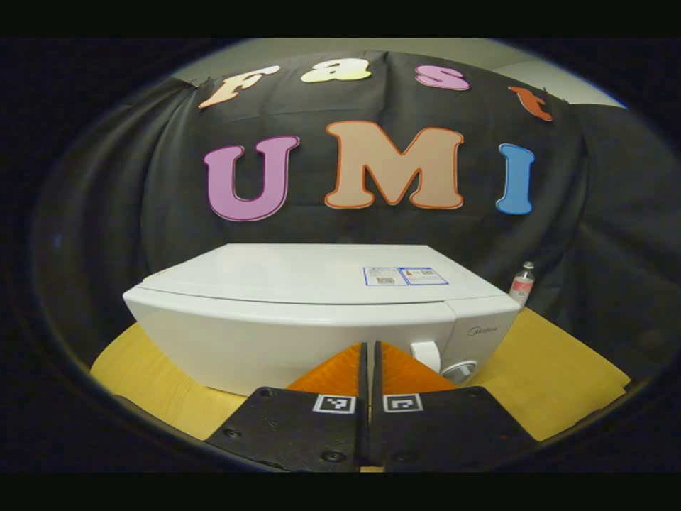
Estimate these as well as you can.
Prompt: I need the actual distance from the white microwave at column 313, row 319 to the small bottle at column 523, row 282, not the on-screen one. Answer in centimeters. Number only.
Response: 58.9

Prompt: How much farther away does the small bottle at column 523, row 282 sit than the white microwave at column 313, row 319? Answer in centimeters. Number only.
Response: 30.7

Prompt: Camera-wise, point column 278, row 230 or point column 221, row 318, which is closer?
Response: point column 221, row 318

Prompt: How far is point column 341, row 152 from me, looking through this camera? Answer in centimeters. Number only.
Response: 51.6

